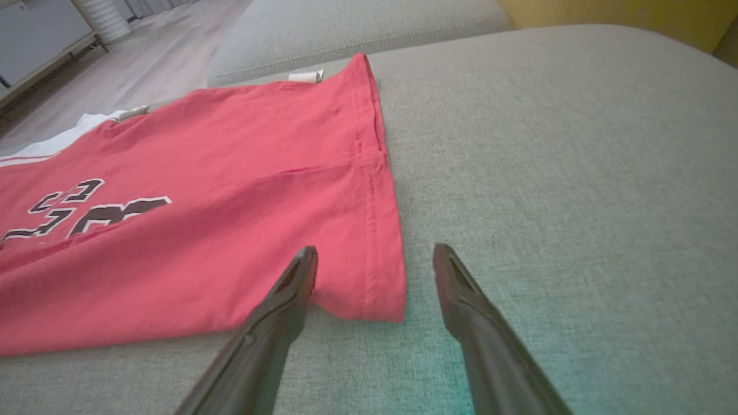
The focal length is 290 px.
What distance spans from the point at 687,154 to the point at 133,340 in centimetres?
32.0

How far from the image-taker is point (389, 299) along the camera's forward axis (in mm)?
121

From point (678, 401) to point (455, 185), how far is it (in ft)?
0.421

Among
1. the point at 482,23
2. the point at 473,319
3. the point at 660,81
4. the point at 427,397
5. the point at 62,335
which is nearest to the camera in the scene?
the point at 473,319

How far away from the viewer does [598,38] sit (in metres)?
0.288

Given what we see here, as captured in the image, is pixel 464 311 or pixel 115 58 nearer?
pixel 464 311

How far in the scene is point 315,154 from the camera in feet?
0.634

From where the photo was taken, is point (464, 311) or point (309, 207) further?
point (309, 207)

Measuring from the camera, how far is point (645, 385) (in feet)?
0.314

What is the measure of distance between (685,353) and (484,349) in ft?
0.340

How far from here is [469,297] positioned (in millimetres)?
79

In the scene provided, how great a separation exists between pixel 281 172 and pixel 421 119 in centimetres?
10.7

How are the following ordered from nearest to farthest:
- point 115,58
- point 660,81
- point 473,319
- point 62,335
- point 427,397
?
point 473,319
point 427,397
point 62,335
point 660,81
point 115,58

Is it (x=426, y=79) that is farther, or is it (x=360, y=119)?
(x=426, y=79)

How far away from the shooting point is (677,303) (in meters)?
0.110

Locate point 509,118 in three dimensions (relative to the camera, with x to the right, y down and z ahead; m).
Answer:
(0.097, -0.062, 0.202)

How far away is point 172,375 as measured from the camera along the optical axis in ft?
0.402

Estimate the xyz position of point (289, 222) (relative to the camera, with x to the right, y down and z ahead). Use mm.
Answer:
(-44, 8, 158)

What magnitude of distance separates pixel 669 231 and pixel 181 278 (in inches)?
9.73

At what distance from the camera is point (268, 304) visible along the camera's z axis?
78 millimetres

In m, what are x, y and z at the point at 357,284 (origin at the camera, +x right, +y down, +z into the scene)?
(-0.005, 0.035, 0.128)

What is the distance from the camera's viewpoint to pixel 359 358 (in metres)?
0.116

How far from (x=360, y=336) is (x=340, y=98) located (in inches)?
7.36
